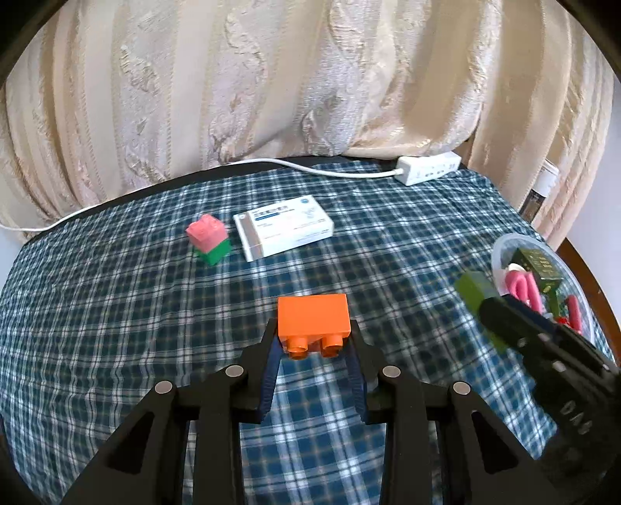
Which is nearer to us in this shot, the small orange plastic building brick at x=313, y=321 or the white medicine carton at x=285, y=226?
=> The small orange plastic building brick
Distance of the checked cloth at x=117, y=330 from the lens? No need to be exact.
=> 7 in
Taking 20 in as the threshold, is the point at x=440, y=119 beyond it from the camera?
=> No
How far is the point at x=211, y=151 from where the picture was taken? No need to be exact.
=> 14 in
